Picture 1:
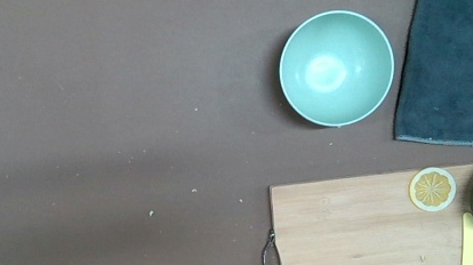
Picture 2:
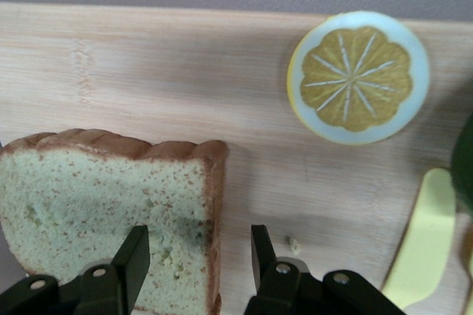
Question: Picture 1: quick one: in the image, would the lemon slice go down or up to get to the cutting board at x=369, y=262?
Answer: down

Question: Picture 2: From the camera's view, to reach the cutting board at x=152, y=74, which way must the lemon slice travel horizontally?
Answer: left

